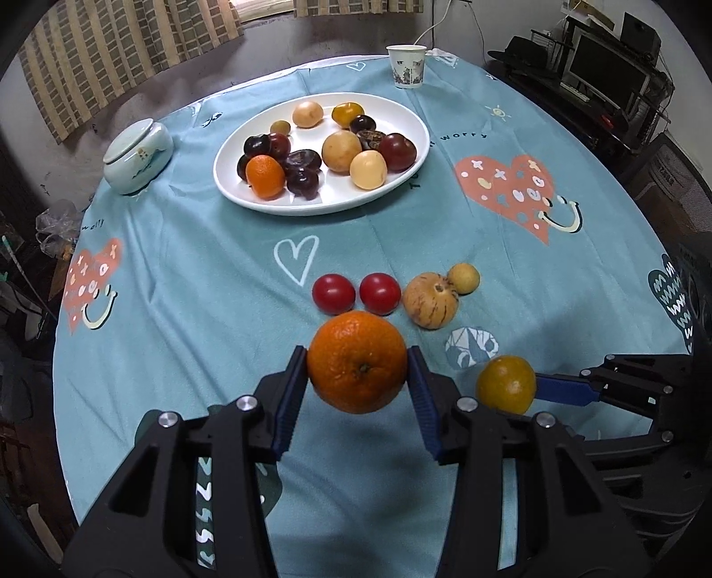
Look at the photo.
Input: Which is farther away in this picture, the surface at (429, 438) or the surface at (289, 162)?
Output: the surface at (289, 162)
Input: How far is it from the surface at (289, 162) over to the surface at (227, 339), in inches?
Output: roughly 7.4 inches
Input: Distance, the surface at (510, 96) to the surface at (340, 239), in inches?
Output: roughly 18.1 inches
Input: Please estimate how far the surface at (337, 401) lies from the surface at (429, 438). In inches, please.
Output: roughly 1.7 inches
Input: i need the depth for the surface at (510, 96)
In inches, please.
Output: roughly 14.6 inches
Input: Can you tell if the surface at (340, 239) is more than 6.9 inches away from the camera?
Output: yes
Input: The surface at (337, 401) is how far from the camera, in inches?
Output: roughly 4.1 inches
